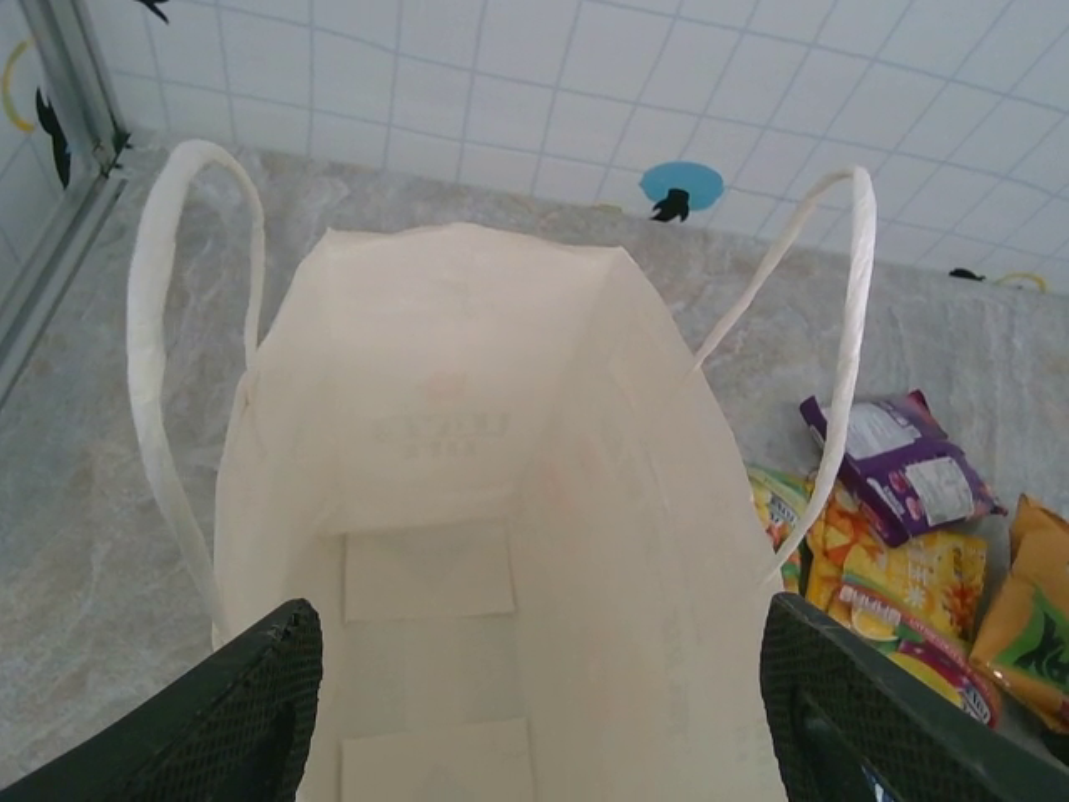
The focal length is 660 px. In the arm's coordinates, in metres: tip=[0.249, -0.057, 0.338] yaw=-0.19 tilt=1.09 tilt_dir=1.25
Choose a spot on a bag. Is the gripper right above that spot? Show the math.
Bag: at (480, 455)
Spot straight below the gripper: (401, 788)
Offset right in the image ≈ 0.022 m
Offset up in the image ≈ 0.164 m
Image right, in the arm's axes = (cos(yaw), sin(yaw)) = (cos(-0.19), sin(-0.19)) = (0.982, -0.189)
Image up, in the arm's axes = (-sin(yaw), cos(yaw)) = (0.189, 0.982)
Move = offset right × image right + offset up × image up = 0.022 × (0.982, -0.189) + 0.164 × (0.189, 0.982) = (0.053, 0.157) m
Target = tip + move = (0.249, -0.057) + (0.053, 0.157) = (0.302, 0.100) m
Length of the move = √(0.053² + 0.157²) = 0.166 m
Lined up (within 0.02 m)? 0.166 ≥ 0.02, so no
